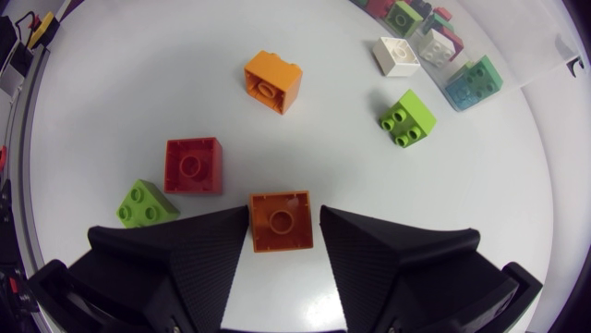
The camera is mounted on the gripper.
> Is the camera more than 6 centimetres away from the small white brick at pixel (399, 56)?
Yes
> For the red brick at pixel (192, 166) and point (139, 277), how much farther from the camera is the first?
8.2 centimetres
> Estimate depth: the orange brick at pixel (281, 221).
10.9 centimetres
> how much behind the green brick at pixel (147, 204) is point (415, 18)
3.7 centimetres
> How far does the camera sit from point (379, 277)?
5.3 centimetres
